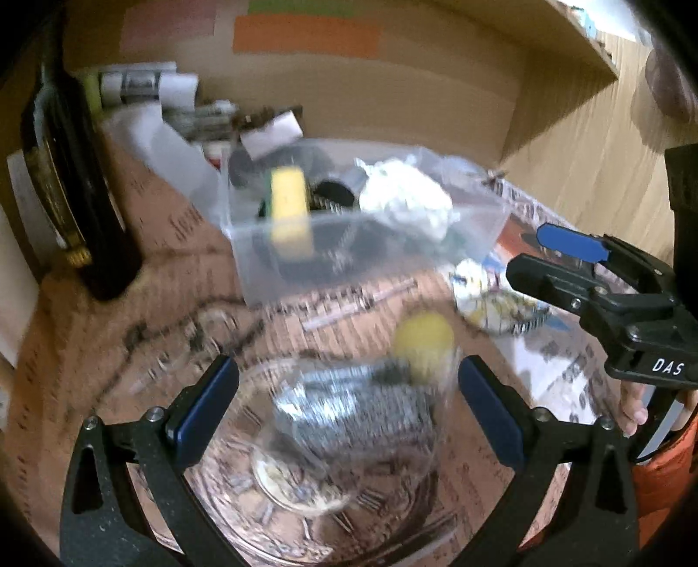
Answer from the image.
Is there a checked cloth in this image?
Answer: nope
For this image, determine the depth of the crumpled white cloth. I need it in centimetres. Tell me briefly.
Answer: From the viewpoint of this photo, the crumpled white cloth is 22.7 cm away.
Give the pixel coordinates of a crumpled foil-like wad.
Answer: (x=349, y=419)
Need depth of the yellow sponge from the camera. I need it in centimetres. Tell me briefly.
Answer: From the lens, the yellow sponge is about 17.7 cm away.
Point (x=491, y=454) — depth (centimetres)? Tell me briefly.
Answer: In camera coordinates, point (x=491, y=454) has a depth of 12.2 cm.
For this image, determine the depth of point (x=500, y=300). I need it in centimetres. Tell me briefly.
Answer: The z-distance from the camera to point (x=500, y=300) is 19.8 cm.
